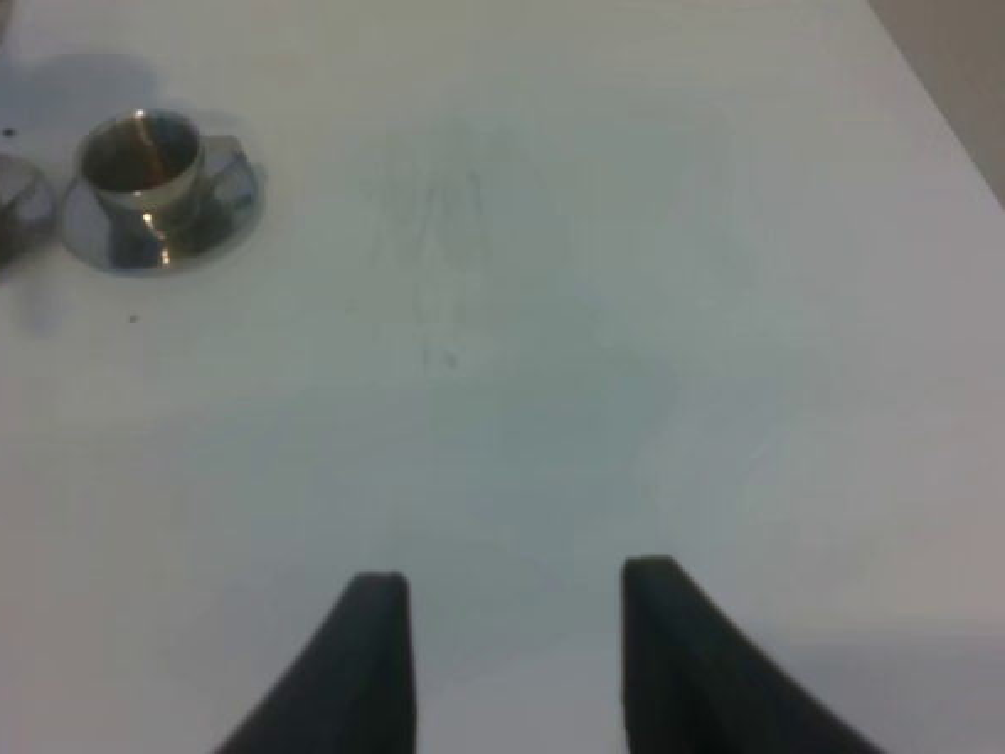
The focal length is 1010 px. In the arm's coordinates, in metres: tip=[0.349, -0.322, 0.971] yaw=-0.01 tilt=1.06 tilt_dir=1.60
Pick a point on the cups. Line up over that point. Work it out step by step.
Cups: pixel (143, 155)
Going straight down, the gripper lands: below the image
Gap right in the image ≈ -0.170 m
Gap up in the image ≈ 0.328 m
Image right, in the arm's axes = (cos(yaw), sin(yaw)) = (cos(-0.01), sin(-0.01)) = (1.000, -0.010)
Image up, in the arm's axes = (-sin(yaw), cos(yaw)) = (0.010, 1.000)
Move = gap right × image right + gap up × image up = -0.170 × (1.000, -0.010) + 0.328 × (0.010, 1.000) = (-0.167, 0.330) m
Target = tip + move = (0.349, -0.322) + (-0.167, 0.330) = (0.182, 0.008) m
Length of the move = √((-0.167)² + 0.330²) = 0.370 m
Already lined up (within 0.02 m)? 0.370 ≥ 0.02, so no
